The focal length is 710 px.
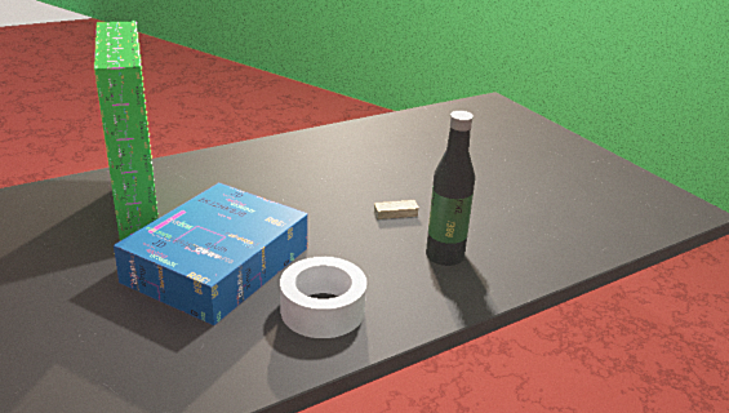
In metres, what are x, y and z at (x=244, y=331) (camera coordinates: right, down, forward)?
(-0.153, 0.159, 0.911)

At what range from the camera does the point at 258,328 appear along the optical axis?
91.6 cm

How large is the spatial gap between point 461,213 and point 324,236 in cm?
22.7

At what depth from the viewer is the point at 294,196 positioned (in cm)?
121.4

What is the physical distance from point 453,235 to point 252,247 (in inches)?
11.41

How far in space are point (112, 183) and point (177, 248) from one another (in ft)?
0.46

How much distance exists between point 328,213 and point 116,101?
38.4 cm

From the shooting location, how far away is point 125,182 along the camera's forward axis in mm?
1000

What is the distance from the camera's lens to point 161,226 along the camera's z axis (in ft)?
3.28

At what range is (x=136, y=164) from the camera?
99.1 centimetres

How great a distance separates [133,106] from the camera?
3.113 feet

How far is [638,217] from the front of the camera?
1.20 meters

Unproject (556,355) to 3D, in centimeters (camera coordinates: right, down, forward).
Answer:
(60.1, 46.6, 219.6)

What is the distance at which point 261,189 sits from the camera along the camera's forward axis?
1.23 m

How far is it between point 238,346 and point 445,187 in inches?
13.94

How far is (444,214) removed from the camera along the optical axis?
101.3cm

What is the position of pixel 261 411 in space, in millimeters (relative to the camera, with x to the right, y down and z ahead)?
(-115, 229, 799)
